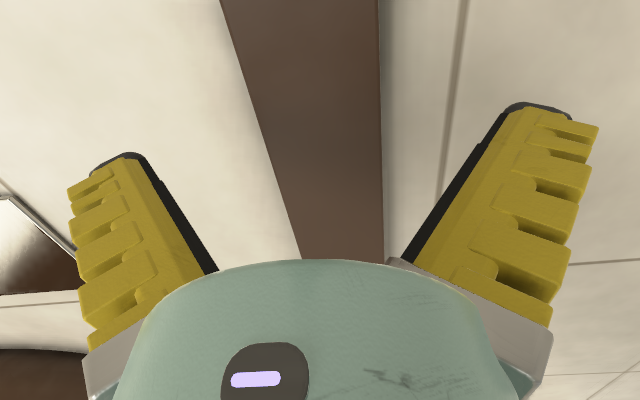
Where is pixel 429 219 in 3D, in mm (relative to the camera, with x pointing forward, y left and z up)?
(75, -24, -4)

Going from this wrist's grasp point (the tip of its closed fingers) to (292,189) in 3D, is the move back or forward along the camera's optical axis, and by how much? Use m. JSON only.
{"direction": "forward", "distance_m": 0.077}

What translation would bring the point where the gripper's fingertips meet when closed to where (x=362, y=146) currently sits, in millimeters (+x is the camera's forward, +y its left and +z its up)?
(55, -22, 15)

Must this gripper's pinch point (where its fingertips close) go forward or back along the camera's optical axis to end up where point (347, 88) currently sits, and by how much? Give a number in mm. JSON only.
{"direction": "forward", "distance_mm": 33}

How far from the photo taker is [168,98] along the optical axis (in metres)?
0.187

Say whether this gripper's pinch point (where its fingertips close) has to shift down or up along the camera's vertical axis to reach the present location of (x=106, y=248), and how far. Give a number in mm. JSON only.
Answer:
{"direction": "down", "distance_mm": 24}

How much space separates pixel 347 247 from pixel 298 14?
149 millimetres

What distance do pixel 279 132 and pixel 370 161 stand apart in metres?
0.050

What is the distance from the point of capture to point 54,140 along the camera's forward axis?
0.208 m

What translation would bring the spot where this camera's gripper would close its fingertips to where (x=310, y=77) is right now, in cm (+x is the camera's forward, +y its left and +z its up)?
(2.9, 0.4, 4.1)

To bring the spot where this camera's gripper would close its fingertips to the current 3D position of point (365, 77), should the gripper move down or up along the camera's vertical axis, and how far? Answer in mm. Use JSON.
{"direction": "up", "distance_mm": 41}

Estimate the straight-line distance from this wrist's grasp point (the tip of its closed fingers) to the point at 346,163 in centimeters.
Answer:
6.5

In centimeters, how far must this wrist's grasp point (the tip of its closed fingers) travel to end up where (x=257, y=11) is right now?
6.6

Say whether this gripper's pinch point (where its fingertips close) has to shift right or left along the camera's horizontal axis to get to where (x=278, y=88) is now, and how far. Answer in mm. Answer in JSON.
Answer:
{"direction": "left", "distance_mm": 18}

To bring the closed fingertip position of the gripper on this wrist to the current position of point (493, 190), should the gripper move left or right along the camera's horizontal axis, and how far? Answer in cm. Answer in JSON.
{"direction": "right", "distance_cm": 3.9}

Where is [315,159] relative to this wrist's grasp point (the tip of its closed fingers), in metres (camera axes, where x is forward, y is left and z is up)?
(0.061, 0.002, 0.009)

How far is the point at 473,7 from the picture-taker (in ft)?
0.506

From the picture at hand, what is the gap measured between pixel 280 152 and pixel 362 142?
0.043m

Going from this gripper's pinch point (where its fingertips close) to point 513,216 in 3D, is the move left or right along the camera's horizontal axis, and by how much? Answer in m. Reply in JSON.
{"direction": "right", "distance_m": 0.040}

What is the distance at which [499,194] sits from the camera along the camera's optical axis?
73 millimetres
